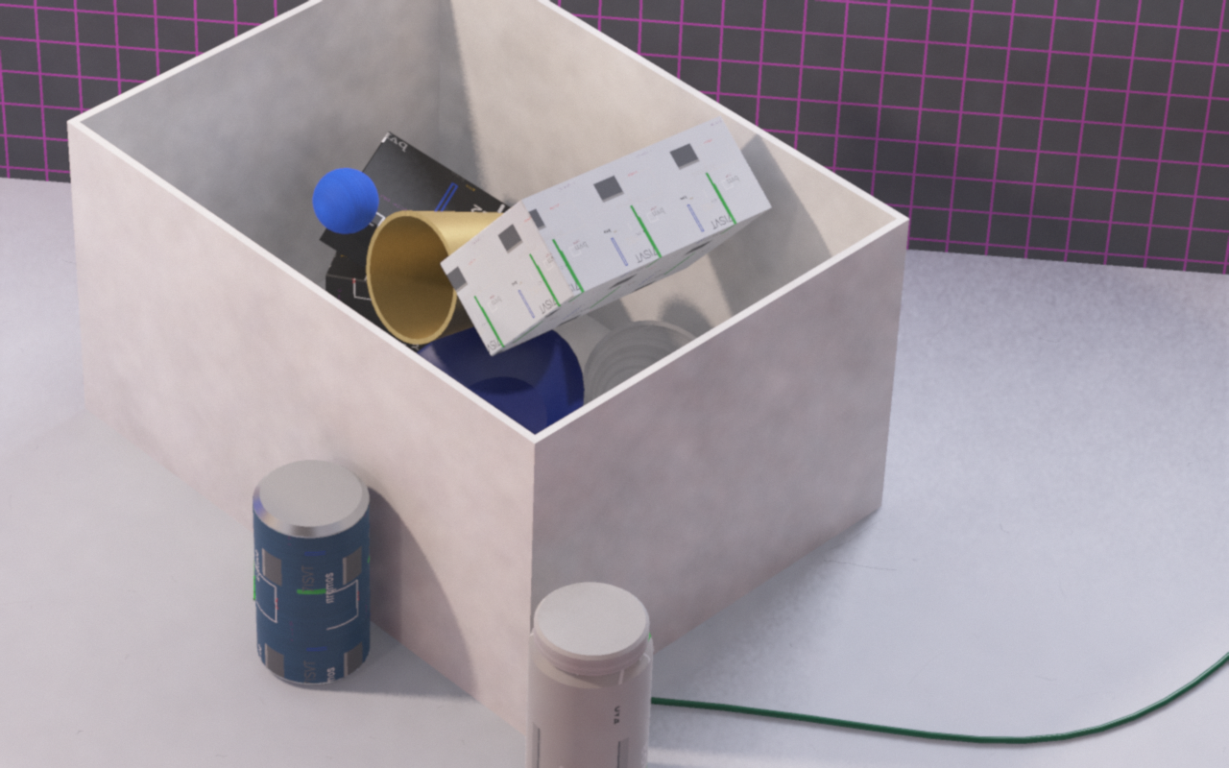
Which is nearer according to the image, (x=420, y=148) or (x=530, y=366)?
(x=530, y=366)

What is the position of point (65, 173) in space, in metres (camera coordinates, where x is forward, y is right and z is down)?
(3.037, -0.400, -0.153)

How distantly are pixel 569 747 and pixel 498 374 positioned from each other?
30.8 centimetres

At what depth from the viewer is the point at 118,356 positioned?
254.4cm

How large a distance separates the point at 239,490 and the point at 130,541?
7.3cm

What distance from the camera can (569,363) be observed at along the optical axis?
246.9 cm

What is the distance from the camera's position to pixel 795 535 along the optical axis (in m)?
2.498

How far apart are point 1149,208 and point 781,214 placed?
0.554 metres

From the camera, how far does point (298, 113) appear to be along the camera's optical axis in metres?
2.608

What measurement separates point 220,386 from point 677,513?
29.0cm

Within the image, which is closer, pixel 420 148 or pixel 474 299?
pixel 474 299

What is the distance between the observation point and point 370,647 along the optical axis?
243.5cm

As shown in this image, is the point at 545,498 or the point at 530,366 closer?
the point at 545,498

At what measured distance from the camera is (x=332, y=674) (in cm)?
240.9

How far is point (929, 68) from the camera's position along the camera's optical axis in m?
2.912

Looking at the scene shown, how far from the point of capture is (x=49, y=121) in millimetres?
3009

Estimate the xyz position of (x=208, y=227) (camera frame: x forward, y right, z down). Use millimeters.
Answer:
(2400, -233, -90)
